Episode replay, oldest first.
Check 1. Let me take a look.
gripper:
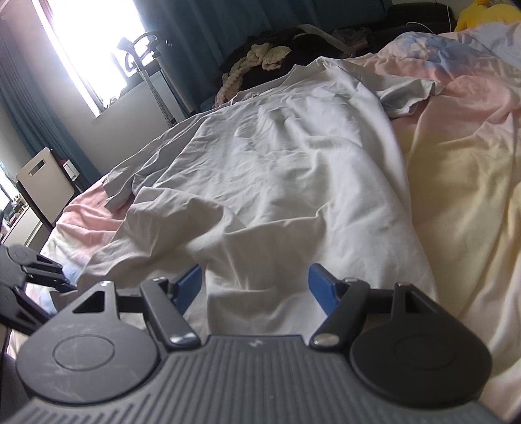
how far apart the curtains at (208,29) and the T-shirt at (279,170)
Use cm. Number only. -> 145.2
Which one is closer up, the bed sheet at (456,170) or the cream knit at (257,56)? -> bed sheet
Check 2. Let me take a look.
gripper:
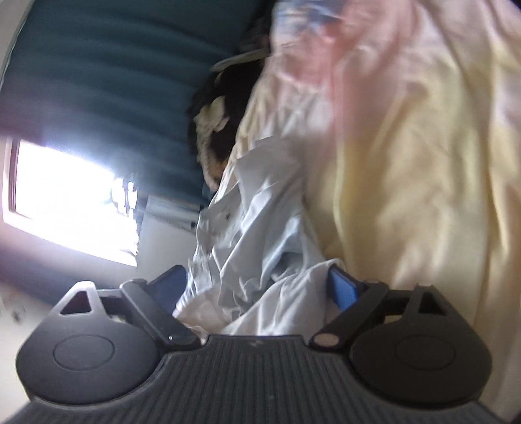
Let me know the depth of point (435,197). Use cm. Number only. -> 12.5
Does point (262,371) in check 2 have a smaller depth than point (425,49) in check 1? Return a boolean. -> True
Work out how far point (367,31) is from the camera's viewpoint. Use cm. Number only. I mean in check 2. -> 21.8
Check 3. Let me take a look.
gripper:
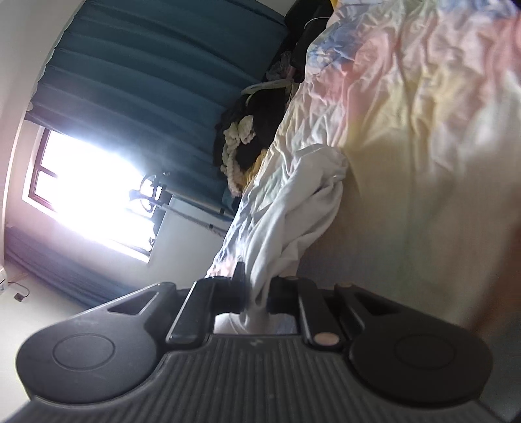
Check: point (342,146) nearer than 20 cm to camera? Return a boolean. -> False
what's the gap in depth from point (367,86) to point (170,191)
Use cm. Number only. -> 103.0
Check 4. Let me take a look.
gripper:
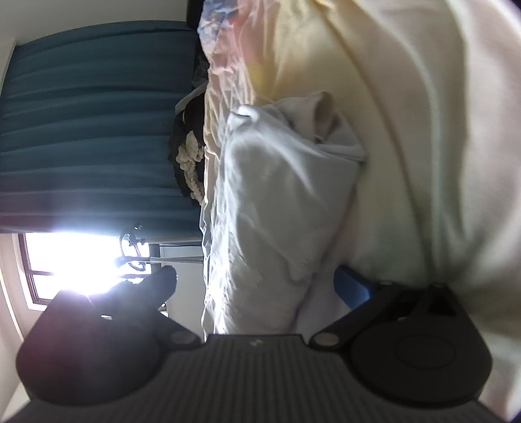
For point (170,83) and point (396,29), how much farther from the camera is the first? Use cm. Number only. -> 142.7
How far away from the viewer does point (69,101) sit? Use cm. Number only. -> 126.0
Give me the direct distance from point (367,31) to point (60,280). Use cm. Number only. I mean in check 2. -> 246.9
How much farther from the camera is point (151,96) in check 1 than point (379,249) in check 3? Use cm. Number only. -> 114.8
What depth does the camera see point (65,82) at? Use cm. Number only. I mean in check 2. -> 107.8
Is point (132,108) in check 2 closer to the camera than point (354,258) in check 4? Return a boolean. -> False
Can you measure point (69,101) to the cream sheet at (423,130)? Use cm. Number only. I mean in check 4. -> 199.9
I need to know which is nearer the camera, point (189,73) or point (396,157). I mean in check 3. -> point (396,157)
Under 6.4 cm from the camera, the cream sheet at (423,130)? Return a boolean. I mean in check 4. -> False
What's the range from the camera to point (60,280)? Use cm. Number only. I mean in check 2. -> 158.3
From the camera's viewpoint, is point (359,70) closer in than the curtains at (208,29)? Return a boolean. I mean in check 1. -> True
